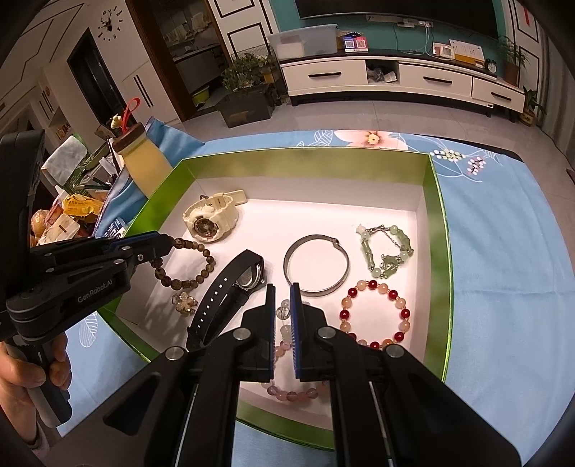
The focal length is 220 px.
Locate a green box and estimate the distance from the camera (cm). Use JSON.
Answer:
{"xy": [437, 223], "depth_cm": 12.2}

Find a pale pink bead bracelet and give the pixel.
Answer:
(288, 331)

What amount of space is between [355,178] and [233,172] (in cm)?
13.4

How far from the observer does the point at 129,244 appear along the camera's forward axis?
136 mm

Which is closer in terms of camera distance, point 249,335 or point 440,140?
point 249,335

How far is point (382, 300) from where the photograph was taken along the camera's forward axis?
0.16 meters

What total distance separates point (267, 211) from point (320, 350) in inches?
7.76

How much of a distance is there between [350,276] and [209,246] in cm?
15.8

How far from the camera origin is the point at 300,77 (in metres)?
1.30

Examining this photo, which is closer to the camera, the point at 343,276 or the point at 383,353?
the point at 383,353

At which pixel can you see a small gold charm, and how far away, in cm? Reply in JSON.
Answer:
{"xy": [183, 302], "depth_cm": 19.0}

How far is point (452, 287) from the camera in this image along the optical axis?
84 mm

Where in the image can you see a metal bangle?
(316,266)

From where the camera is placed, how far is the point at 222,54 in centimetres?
254.7

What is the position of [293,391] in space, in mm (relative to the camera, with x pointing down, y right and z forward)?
(116, 7, 132)

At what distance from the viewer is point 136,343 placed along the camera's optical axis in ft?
0.40

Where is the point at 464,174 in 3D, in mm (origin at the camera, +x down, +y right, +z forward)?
(-79, 240, 213)

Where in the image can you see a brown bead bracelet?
[187,266]

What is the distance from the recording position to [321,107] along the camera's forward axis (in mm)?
1423

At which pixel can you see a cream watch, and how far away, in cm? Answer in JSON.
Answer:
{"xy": [212, 217], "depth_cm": 22.1}

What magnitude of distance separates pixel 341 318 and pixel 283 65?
1.66 metres

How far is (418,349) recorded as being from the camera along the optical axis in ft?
0.36
